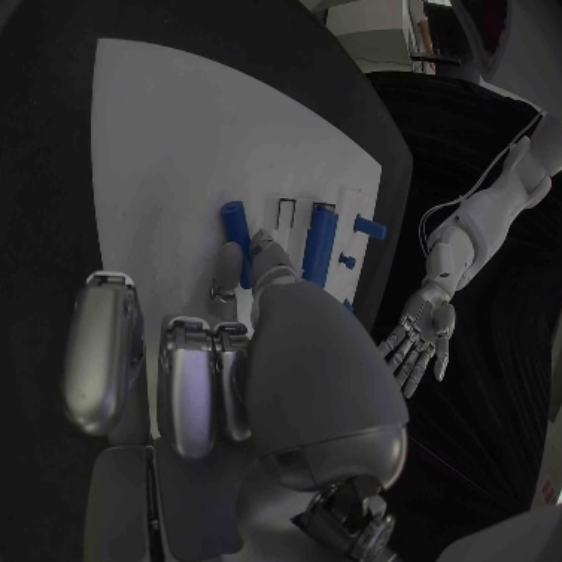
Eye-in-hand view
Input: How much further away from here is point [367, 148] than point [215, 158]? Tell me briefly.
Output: It's 16.1 cm farther away.
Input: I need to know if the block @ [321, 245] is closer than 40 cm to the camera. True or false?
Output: true
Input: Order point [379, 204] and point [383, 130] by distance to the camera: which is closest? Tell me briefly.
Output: The nearer one is point [383, 130].
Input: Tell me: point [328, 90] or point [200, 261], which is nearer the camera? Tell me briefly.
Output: It looks like point [200, 261] is nearer.
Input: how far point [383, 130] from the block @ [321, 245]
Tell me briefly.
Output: 29.1 cm or so.
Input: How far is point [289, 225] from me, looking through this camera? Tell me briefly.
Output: Around 16.9 cm.
